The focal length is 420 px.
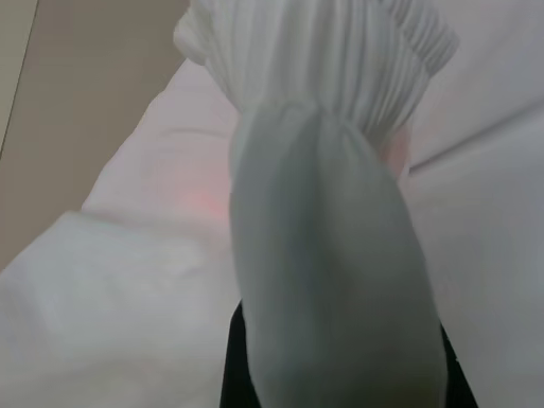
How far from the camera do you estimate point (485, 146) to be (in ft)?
0.493

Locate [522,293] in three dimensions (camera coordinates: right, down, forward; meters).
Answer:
(0.077, 0.028, 0.127)

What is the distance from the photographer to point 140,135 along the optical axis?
0.638 feet

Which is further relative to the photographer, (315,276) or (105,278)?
(105,278)

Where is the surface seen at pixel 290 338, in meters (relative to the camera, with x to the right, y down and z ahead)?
(0.003, 0.025, 0.077)

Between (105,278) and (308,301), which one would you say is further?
(105,278)

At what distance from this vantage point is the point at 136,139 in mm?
194

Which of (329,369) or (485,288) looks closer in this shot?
(329,369)

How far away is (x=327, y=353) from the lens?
0.075 metres

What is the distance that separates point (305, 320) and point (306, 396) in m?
0.013

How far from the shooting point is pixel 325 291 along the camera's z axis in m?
0.079

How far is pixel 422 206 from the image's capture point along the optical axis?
0.486 feet

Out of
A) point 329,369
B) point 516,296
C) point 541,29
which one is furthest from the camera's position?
point 541,29

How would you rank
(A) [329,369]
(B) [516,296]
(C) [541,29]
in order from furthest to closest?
(C) [541,29], (B) [516,296], (A) [329,369]

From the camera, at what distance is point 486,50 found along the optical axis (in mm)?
165

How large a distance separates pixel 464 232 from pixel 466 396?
79 millimetres

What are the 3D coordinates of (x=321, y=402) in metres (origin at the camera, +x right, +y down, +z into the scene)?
(0.009, 0.035, 0.072)

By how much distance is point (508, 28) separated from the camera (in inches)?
6.50

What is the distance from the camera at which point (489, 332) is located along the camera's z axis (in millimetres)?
124

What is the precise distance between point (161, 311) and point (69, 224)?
5.6 centimetres

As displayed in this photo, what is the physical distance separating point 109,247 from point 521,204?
0.150m

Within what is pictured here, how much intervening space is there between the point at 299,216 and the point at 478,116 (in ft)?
0.353
